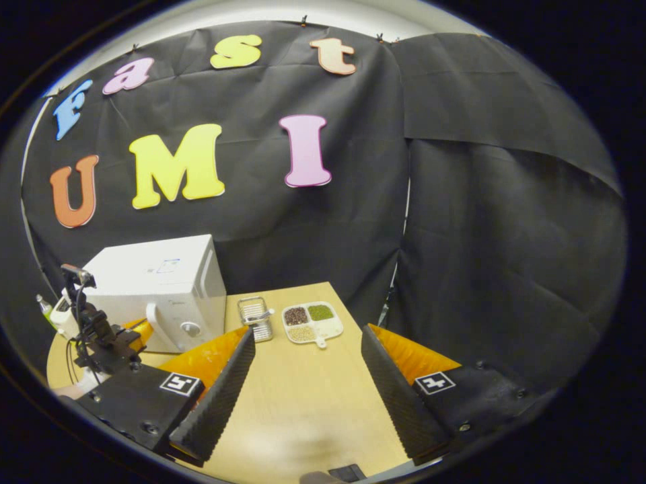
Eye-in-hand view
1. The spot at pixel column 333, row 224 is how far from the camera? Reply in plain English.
The camera is separated from the spot at pixel column 333, row 224 by 85.4 centimetres.
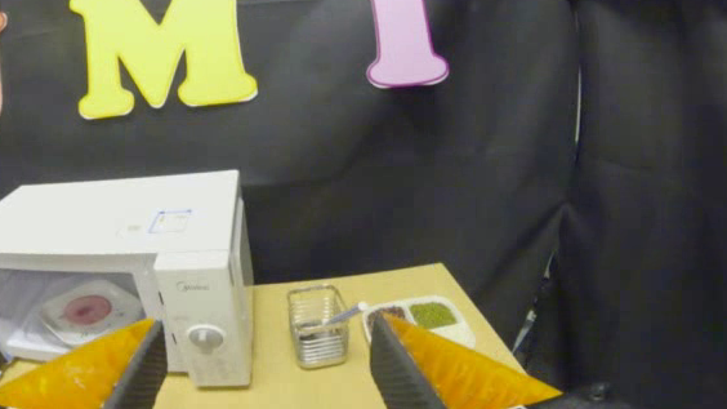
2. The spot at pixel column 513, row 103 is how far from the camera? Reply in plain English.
The camera is separated from the spot at pixel column 513, row 103 by 87.0 centimetres.
